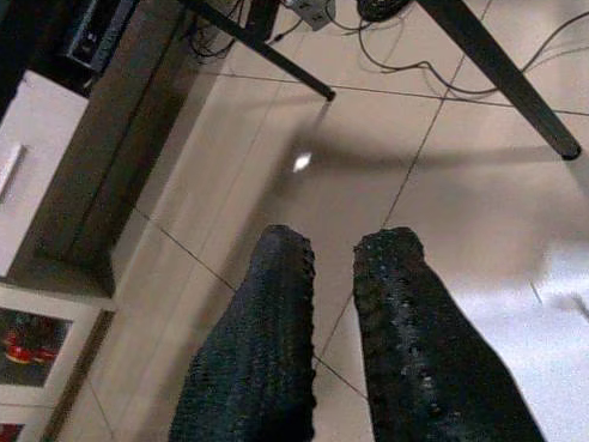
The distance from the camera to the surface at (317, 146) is 1.09 m.
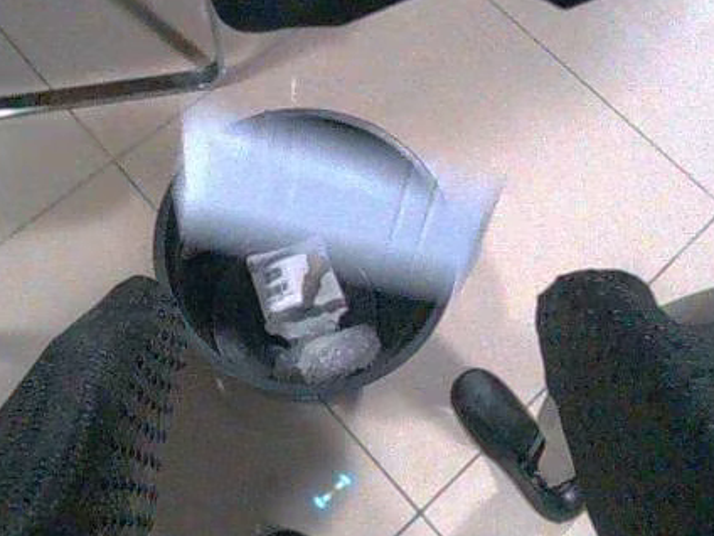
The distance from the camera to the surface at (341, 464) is 0.72 m.
